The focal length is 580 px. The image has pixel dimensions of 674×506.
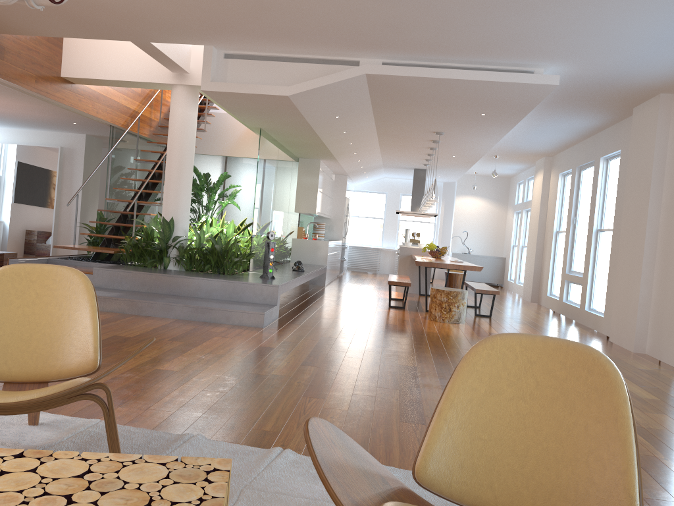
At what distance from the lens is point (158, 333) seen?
196 inches

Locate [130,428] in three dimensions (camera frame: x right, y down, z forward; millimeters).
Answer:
(-951, 809, 2691)

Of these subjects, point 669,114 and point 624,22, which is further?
point 669,114

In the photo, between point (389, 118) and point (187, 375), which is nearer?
point (187, 375)

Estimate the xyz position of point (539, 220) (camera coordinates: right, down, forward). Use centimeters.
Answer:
(374, -60, 1078)

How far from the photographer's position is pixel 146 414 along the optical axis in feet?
9.59

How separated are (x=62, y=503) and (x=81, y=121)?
9.11 meters

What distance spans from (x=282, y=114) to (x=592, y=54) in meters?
3.23

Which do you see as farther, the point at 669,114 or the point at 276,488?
the point at 669,114

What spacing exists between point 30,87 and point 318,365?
4.79 meters

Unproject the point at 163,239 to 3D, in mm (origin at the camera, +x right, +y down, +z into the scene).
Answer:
(-2081, -162, 7005)

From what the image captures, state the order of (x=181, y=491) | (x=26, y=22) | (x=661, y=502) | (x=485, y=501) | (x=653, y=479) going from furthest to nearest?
(x=26, y=22)
(x=653, y=479)
(x=661, y=502)
(x=485, y=501)
(x=181, y=491)

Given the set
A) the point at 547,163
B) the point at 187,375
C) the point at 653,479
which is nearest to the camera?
the point at 653,479

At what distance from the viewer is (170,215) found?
700cm

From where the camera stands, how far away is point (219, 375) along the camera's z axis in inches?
149

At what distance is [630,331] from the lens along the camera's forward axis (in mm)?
6243

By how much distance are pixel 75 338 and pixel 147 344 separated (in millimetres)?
505

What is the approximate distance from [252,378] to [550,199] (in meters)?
8.28

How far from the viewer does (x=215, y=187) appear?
10.1 meters

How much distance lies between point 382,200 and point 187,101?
30.1 ft

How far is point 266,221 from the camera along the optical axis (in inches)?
332

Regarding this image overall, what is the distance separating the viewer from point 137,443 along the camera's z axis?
2517 millimetres

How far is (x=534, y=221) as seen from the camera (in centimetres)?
1108
